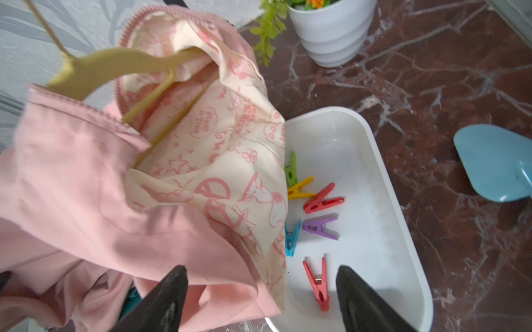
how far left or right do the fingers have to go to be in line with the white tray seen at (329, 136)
Measured left/right from the fingertips, the white tray sits 4.2in to the right.
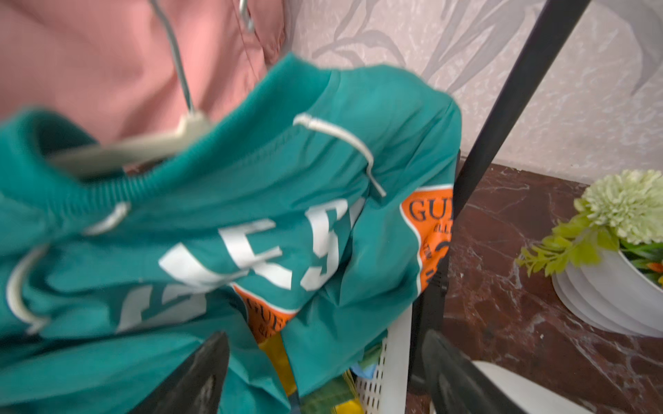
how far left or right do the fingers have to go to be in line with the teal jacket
Measured left/right from the fingertips, the teal jacket sits 1.6in to the left.
